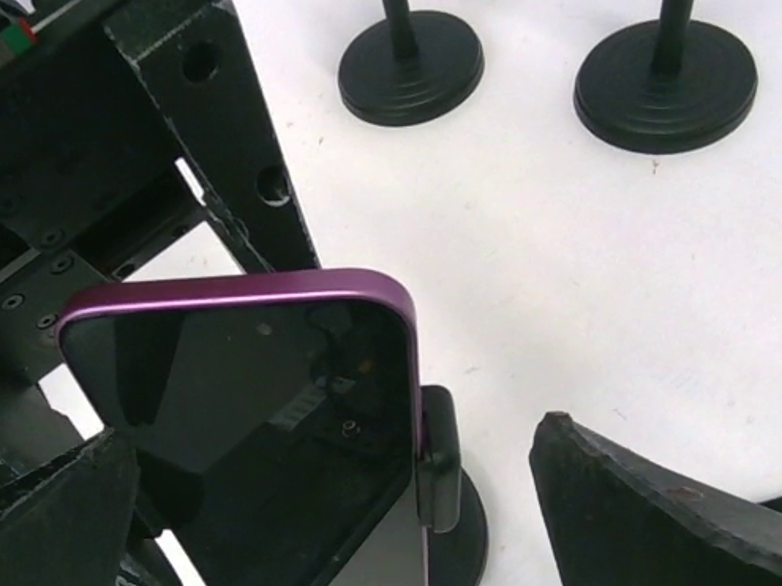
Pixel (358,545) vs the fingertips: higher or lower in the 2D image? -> lower
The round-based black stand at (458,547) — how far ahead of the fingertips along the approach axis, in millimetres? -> ~63 millimetres
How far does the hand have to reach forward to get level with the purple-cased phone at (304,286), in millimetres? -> ~10 millimetres
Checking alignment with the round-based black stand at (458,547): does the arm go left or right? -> right
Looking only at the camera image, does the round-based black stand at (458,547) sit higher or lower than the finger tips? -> lower
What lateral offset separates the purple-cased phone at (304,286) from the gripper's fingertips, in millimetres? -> 5 millimetres to the left
